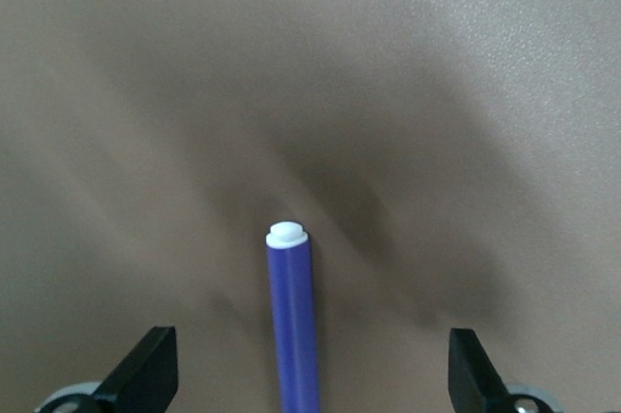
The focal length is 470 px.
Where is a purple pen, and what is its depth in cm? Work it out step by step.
Pixel: (292, 339)
Edge pixels: (275, 336), (315, 333)
Size in the image = sqrt((315 - 275)^2 + (336 - 333)^2) = 40 px
Actual size ≈ 1.5 cm
Distance from the camera = focal length * actual size / size in the image = 470 * 1.5 / 40 = 17.6 cm
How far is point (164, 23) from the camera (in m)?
0.166
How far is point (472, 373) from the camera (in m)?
0.121
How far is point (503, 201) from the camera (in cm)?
16.0
